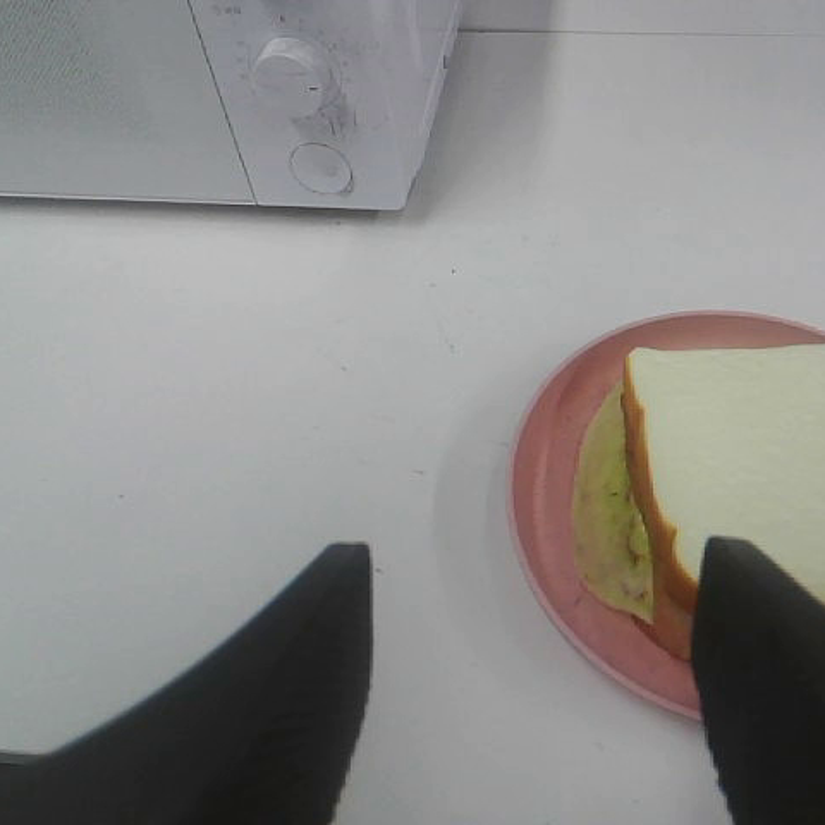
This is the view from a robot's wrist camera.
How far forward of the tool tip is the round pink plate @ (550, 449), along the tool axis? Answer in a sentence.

In the gripper's forward direction, the gap from the tips to the round pink plate @ (550, 449) measures 27.3 cm.

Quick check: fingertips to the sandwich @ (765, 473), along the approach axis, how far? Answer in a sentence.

The forward distance from the fingertips along the gripper's axis to the sandwich @ (765, 473) is 21.3 cm.

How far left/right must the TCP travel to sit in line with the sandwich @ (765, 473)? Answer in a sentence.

The sideways correction needed to align the end effector with the sandwich @ (765, 473) is 10.0 cm to the right.

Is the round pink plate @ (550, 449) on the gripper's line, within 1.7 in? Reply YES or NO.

NO.

